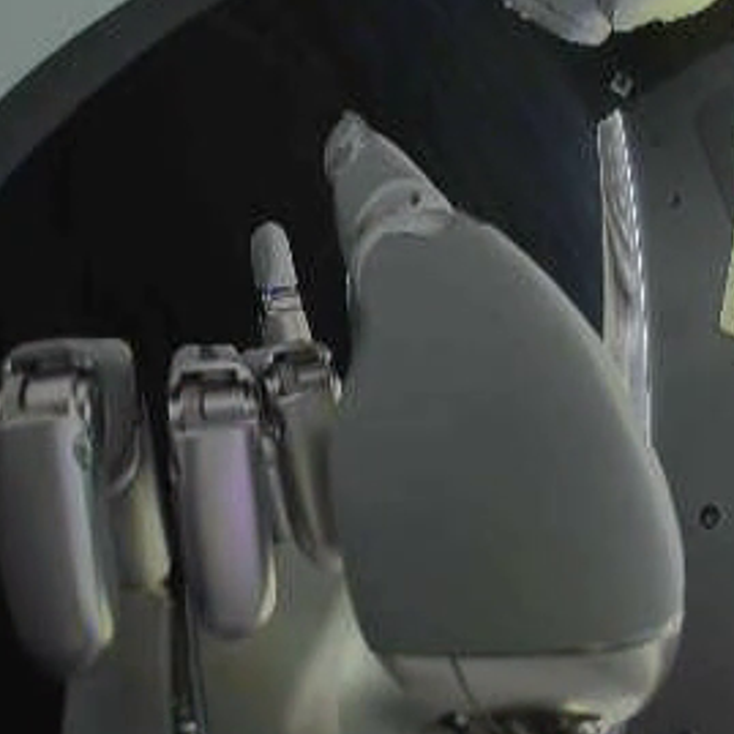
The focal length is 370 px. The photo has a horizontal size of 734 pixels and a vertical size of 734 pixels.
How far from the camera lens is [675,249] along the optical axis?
143.3 centimetres

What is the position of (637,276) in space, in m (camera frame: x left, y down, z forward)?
(-1.386, -0.333, 1.557)

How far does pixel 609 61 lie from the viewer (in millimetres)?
1968

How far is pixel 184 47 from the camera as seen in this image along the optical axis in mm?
314

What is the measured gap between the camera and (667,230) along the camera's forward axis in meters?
1.498

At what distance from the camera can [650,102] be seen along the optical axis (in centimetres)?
183.8

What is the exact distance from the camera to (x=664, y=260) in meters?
1.463

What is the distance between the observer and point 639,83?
1925mm

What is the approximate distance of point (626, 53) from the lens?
73.93 inches

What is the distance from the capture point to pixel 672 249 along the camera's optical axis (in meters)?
1.445
